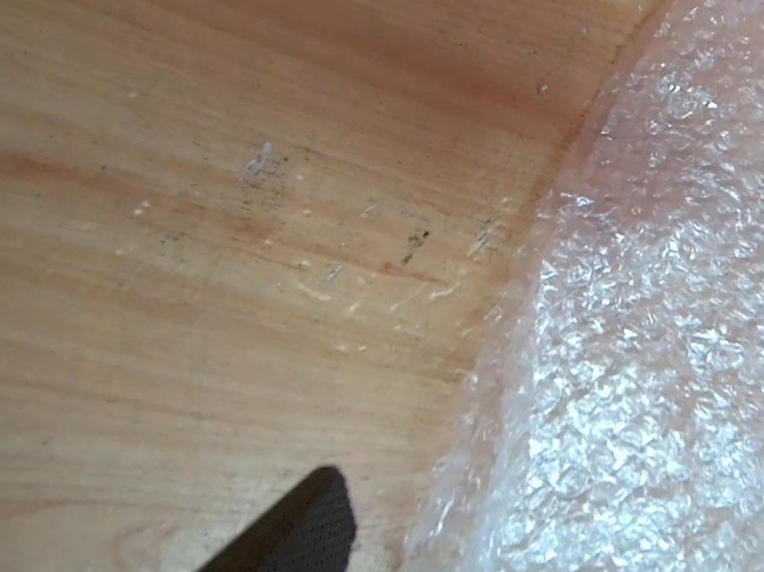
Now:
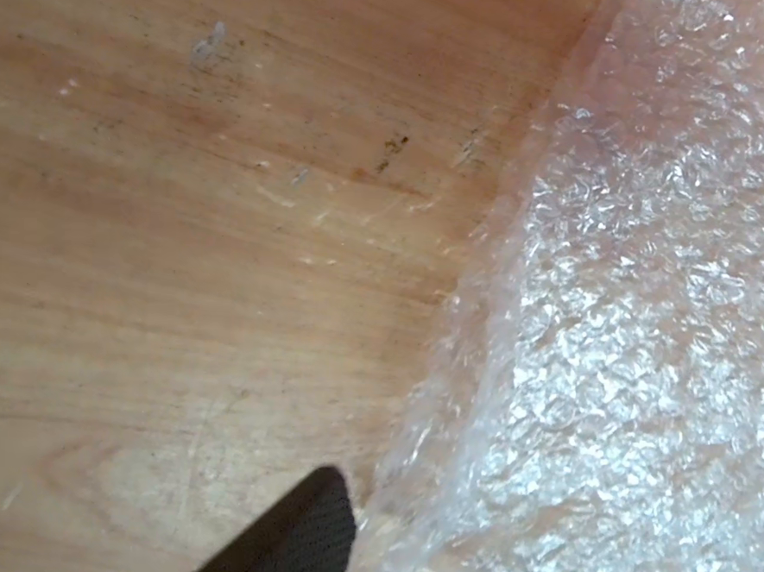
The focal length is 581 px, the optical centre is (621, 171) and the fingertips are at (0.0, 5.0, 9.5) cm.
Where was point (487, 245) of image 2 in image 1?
[501, 325]
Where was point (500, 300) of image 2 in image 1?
[514, 376]
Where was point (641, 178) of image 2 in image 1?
[640, 255]
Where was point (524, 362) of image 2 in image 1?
[538, 434]
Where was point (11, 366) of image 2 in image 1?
[88, 456]
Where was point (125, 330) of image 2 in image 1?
[184, 419]
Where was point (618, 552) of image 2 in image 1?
out of view
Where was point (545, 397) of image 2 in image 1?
[559, 466]
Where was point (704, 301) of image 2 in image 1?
[705, 367]
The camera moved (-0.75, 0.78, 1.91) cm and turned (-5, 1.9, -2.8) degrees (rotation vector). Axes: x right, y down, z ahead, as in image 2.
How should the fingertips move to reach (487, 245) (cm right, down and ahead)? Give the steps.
Match in image 1: (501, 325)
Lens distortion: small, but non-square pixels can throw off triangulation
Depth by eye ~ 17.0 cm
Right of the camera ~ -3.9 cm
Down from the camera ~ 2.0 cm
Offset = (right, down, depth) - fingertips = (-3.9, 2.0, 17.0) - (0.0, 5.0, 9.5) = (-3.9, -3.0, 7.5) cm
Would the fingertips close on that exact spot? no
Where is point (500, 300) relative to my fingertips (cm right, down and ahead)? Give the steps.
Match in image 1: (514, 376)
Lens distortion: small, but non-square pixels can throw off triangulation
Depth by eye ~ 17.1 cm
Right of the camera ~ -3.6 cm
Down from the camera ~ 3.6 cm
Offset = (right, down, depth) - fingertips = (-3.6, 3.6, 17.1) - (0.0, 5.0, 9.5) = (-3.6, -1.4, 7.6) cm
Would the fingertips close on that exact spot? no
